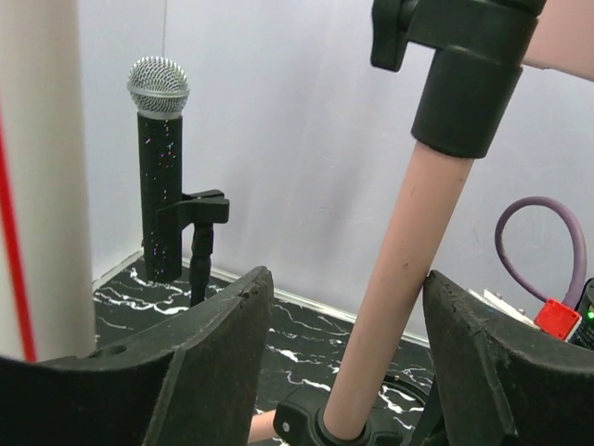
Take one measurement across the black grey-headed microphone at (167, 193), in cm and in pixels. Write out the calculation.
Actual size: about 23.0 cm
Opposite edges: (155, 57), (176, 278)
Apparent size = sqrt((176 - 155)^2 + (278 - 57)^2) = 222 px
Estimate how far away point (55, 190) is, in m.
0.08
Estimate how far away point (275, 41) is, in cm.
56.7
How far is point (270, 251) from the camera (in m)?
0.71
